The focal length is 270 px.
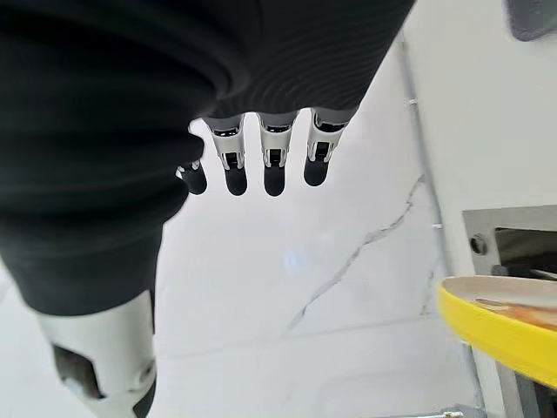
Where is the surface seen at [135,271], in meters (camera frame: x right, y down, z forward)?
(-0.030, 0.011, 0.063)

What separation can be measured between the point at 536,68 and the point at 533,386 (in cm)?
37.0

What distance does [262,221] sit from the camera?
59.5 cm

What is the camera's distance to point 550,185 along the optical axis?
0.812ft

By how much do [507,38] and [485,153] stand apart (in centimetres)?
13.4

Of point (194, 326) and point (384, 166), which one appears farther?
point (194, 326)

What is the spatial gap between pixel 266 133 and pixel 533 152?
28.0cm

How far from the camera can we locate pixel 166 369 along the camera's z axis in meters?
0.680

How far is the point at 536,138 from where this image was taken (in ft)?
0.839

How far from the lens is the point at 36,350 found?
0.597m

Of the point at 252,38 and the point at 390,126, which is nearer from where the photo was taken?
the point at 252,38

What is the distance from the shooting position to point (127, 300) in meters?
0.065

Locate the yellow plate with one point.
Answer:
(505,329)

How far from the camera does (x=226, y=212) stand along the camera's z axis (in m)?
0.612

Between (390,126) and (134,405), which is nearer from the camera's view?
(134,405)

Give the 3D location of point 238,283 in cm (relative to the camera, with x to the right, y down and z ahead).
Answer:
(-6.0, 13.4, 61.9)

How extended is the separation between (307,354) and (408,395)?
208mm

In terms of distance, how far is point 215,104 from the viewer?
77mm
